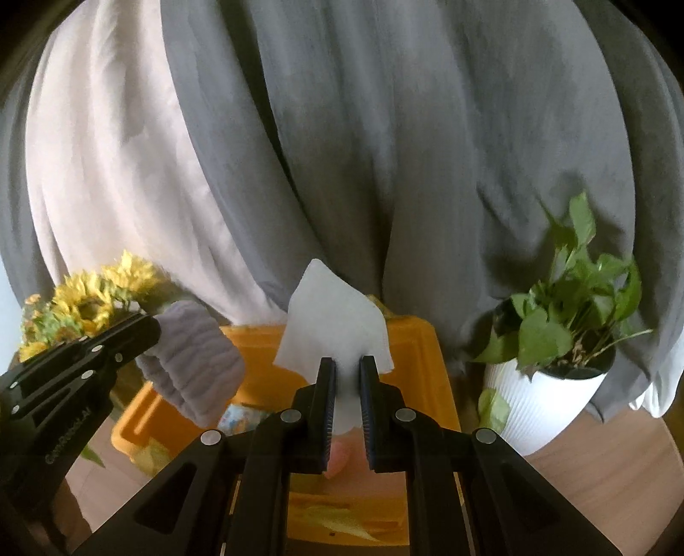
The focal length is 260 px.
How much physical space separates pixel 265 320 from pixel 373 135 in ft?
0.963

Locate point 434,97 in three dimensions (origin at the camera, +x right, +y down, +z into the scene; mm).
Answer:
(71, -159, 161)

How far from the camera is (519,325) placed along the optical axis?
0.198 m

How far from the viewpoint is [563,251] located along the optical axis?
16.3 cm

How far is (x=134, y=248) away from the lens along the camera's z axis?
29.4 centimetres

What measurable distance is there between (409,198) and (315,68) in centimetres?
16.2

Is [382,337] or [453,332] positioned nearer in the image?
[382,337]

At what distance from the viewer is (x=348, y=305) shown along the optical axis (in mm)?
126

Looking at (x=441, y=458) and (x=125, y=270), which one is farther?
(x=125, y=270)

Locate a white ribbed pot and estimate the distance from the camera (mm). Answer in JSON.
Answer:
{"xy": [551, 397], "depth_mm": 151}

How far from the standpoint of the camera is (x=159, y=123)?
0.796ft

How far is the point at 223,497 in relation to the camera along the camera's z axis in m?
0.048

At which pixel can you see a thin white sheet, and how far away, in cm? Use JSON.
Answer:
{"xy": [334, 316], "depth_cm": 12.5}

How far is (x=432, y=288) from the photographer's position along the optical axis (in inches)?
10.65

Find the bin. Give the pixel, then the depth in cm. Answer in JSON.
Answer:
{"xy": [432, 367], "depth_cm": 20.0}

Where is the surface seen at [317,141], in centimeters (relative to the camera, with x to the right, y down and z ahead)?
(-2.8, -14.8, 22.5)

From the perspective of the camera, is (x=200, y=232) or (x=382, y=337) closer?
(x=382, y=337)

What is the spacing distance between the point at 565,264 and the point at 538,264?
0.123 meters

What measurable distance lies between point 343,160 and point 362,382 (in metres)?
0.221

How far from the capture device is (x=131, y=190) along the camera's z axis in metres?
0.231
